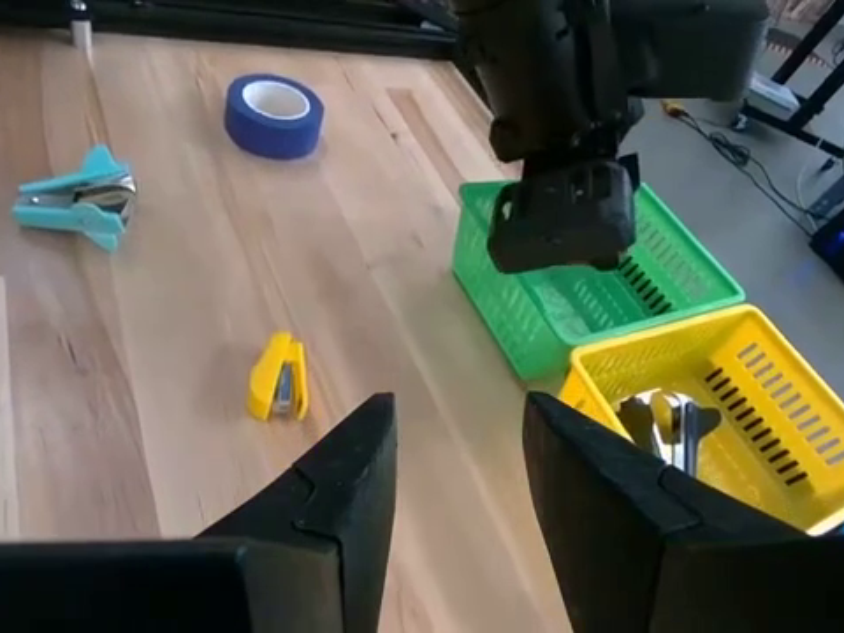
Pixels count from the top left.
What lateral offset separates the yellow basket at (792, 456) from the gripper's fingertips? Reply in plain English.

About 202 mm right.

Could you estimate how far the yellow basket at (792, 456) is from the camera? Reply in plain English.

Estimated at 317 mm.

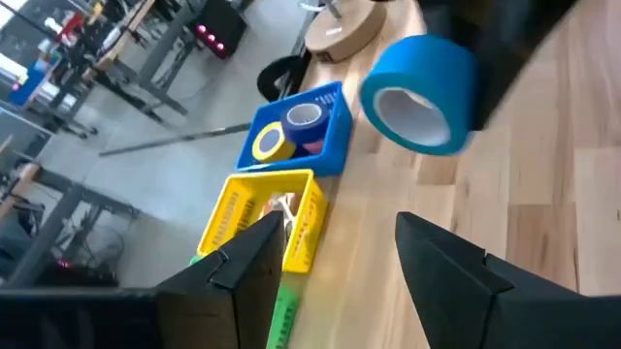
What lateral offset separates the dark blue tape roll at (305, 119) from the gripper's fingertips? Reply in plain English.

About 21 mm left.

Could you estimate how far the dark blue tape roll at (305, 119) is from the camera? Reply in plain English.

Estimated at 402 mm.

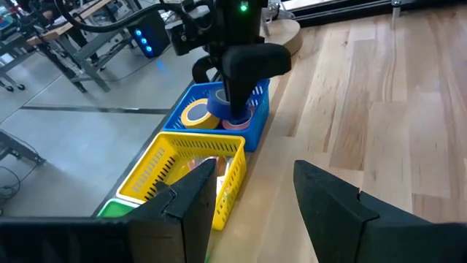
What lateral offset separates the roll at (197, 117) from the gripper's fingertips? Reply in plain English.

About 71 mm left.

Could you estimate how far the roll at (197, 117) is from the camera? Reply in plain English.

Estimated at 373 mm.

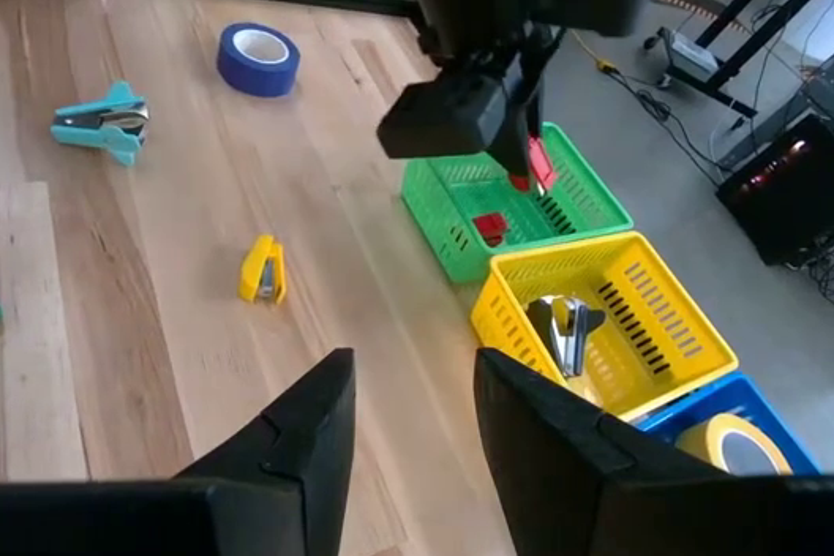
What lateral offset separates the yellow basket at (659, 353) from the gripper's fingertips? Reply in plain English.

About 195 mm right.

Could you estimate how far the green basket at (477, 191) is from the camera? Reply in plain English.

Estimated at 428 mm.

